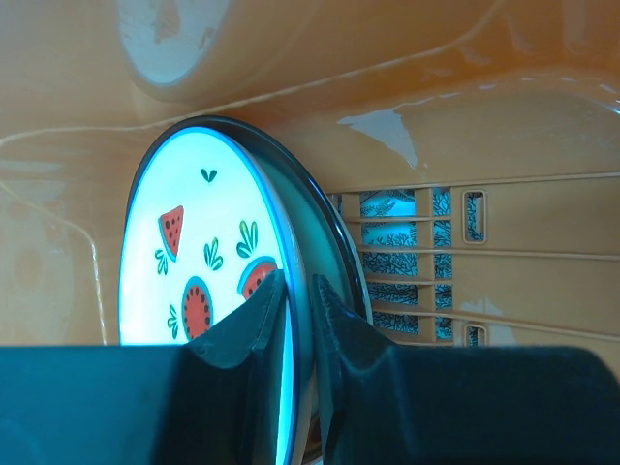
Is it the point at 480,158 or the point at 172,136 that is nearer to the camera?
the point at 480,158

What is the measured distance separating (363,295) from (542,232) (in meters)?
0.080

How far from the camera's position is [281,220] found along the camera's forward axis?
133mm

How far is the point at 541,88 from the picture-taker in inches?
5.94

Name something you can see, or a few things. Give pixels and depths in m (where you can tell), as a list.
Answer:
- bin wall [291,58]
- plate [194,242]: 0.225 m

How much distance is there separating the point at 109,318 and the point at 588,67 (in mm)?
338

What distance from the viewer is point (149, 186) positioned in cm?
23.5

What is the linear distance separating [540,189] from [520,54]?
0.178 ft

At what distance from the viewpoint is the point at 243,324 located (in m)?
0.093

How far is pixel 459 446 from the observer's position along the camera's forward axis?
29mm

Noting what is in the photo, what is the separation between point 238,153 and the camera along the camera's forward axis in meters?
0.155

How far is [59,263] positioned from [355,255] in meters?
0.239

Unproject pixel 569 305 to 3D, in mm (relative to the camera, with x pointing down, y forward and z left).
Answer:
(29, 155, -110)

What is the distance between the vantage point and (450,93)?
0.557 feet

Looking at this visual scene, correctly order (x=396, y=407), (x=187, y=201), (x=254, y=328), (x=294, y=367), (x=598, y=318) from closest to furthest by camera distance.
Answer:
(x=396, y=407) < (x=254, y=328) < (x=294, y=367) < (x=598, y=318) < (x=187, y=201)

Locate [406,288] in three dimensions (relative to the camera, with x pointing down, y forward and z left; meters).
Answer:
(0.027, 0.199, -0.054)

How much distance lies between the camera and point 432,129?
179mm

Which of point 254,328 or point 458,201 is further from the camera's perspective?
point 458,201
